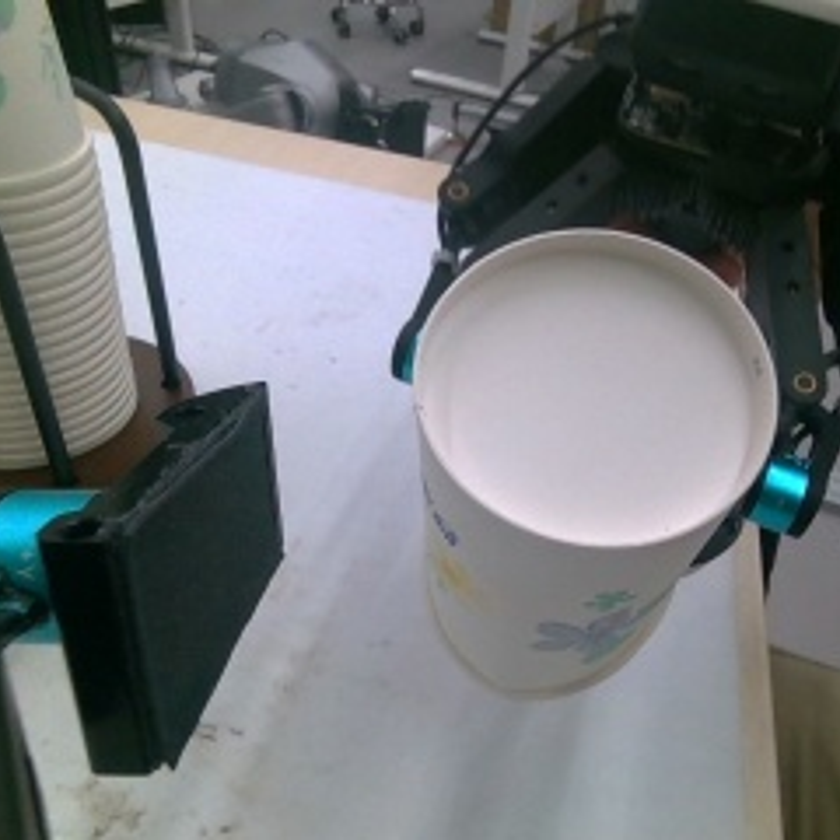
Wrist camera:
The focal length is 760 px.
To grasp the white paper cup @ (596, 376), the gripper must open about 5.0 cm.
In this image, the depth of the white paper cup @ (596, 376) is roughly 11.5 cm.
